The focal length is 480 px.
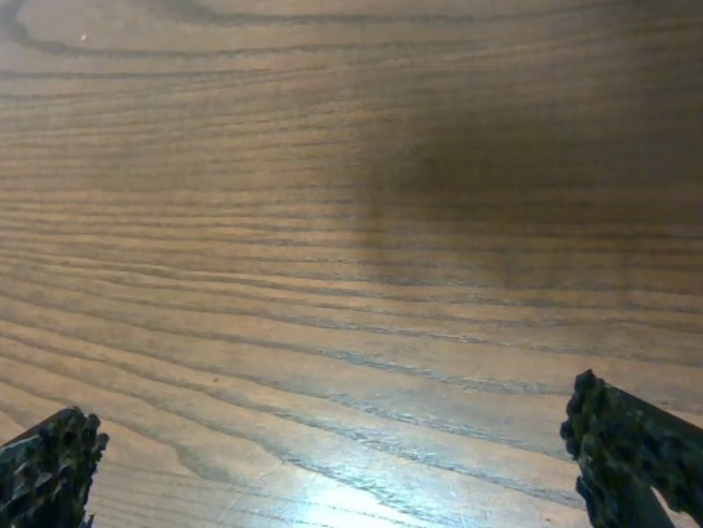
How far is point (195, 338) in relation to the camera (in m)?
0.217

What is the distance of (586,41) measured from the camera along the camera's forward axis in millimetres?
189

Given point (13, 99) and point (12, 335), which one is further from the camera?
point (13, 99)

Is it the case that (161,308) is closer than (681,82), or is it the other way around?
(681,82)

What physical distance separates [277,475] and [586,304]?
140mm

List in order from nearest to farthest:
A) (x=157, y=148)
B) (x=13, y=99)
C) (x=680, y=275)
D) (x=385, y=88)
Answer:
(x=680, y=275) → (x=385, y=88) → (x=157, y=148) → (x=13, y=99)

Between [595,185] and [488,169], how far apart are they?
0.038 m

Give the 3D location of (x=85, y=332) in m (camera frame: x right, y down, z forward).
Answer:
(-0.137, 0.035, 0.233)

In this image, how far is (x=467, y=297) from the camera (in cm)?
18.9

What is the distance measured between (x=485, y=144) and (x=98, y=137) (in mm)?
198

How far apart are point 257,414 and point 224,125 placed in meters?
0.136

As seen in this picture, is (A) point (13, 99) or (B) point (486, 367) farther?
(A) point (13, 99)

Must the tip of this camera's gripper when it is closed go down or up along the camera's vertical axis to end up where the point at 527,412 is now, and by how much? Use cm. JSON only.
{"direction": "down", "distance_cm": 2.0}

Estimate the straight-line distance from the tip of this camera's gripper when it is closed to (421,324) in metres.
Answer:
0.104

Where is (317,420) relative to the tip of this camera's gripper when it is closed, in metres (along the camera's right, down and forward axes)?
(-0.006, 0.031, 0.103)

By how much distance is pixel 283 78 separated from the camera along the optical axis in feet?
0.725

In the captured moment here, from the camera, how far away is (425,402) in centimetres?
18.8

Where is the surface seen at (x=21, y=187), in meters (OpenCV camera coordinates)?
(-0.190, -0.044, 0.257)

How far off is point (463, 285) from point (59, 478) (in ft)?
0.489

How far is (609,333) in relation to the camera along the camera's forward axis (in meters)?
0.175

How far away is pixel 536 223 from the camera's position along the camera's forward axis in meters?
0.186

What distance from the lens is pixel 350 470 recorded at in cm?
19.2

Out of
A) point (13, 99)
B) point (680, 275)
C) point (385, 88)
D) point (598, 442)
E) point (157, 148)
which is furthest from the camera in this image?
point (13, 99)

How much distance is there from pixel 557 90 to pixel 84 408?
0.848 feet

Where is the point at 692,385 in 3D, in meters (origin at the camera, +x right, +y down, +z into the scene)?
(0.113, 0.040, 0.168)

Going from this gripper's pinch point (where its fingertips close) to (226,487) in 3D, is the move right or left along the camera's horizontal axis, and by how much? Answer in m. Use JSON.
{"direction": "left", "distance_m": 0.047}

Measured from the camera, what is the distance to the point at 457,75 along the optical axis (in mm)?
200
